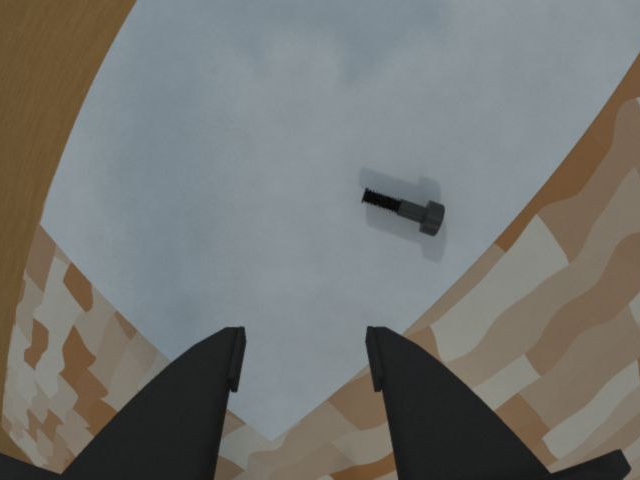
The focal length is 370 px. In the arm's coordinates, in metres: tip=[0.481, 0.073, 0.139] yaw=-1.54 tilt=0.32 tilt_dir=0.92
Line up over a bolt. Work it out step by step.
Bolt: pixel (410, 210)
Spot straight below the gripper: (350, 245)
Offset right in the image ~ 0.028 m
Offset up in the image ~ 0.021 m
Image right, in the arm's axes = (cos(yaw), sin(yaw)) = (cos(-1.54), sin(-1.54)) = (0.031, -1.000)
Image up, in the arm's axes = (-sin(yaw), cos(yaw)) = (1.000, 0.031)
Move = offset right * image right + offset up * image up = 0.028 * (0.031, -1.000) + 0.021 * (1.000, 0.031) = (0.022, -0.027) m
Goal = tip + move = (0.481, 0.073) + (0.022, -0.027) = (0.503, 0.046) m
Distance to move = sqrt(0.022**2 + (-0.027)**2) = 0.035 m
Lined up before moving (within 0.02 m)? 0.035 >= 0.02, so no
